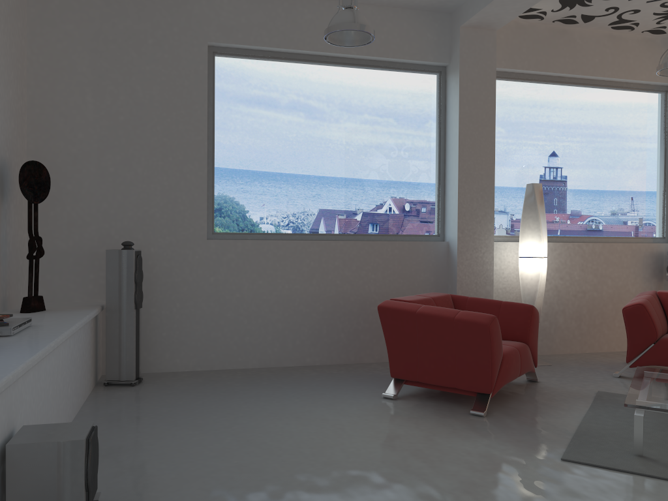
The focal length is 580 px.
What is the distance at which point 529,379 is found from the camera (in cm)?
499

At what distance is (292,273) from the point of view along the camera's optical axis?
18.0ft

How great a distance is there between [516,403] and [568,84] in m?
3.78

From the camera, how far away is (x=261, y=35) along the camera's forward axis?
538cm

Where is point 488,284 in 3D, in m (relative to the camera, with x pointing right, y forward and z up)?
(1.55, 5.78, -0.34)

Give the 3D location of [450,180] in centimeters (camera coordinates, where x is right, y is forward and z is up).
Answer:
(118, 584, 71)

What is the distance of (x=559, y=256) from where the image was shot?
6198 millimetres

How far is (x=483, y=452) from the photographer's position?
330cm

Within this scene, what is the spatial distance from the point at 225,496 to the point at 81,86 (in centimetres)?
385

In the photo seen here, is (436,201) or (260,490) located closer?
(260,490)

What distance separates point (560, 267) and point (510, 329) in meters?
1.77

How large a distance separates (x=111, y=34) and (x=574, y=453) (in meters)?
4.83

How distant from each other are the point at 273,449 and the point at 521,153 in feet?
14.2

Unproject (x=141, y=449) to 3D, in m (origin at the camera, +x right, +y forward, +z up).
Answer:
(-1.10, 3.30, -1.14)

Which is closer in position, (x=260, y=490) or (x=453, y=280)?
(x=260, y=490)

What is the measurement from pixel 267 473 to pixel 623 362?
170 inches

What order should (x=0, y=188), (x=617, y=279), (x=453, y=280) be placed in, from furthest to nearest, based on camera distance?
(x=617, y=279)
(x=453, y=280)
(x=0, y=188)

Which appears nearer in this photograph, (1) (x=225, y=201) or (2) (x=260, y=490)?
(2) (x=260, y=490)

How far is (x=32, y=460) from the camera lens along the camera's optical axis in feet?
7.65

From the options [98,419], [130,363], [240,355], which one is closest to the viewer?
[98,419]

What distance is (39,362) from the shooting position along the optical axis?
2.96m

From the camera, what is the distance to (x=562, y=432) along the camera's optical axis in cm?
366

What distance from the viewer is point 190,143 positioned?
525 centimetres
